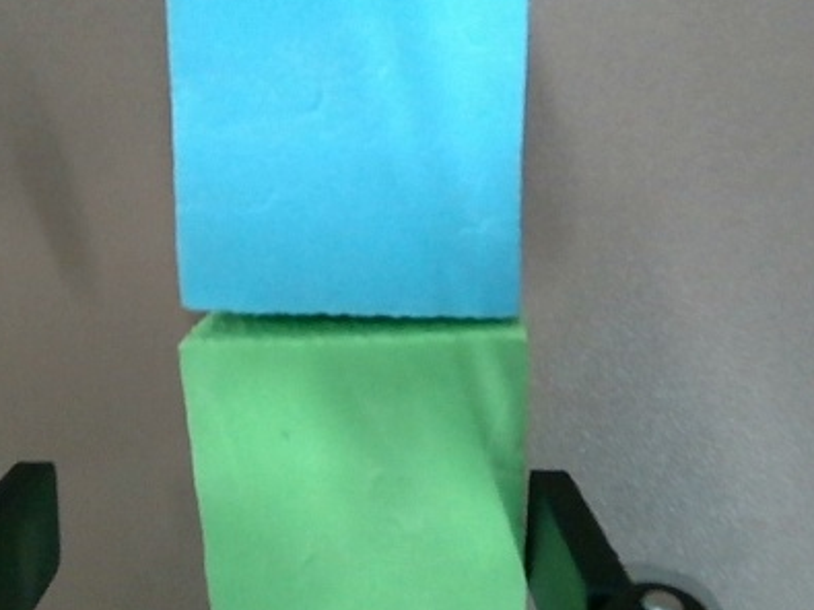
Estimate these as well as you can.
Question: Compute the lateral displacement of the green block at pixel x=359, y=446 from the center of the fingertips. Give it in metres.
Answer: Right by 0.013 m

